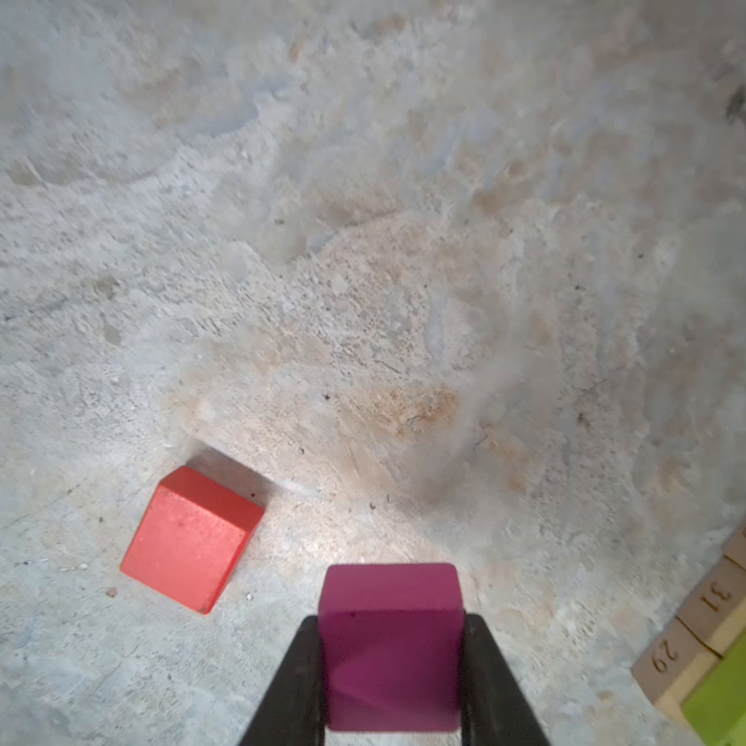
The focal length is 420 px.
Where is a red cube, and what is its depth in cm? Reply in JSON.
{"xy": [198, 524], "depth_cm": 12.2}
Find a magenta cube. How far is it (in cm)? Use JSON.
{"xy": [388, 612], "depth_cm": 8.6}
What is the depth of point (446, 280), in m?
0.124
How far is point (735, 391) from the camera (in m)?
0.131
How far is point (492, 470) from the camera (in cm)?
13.5
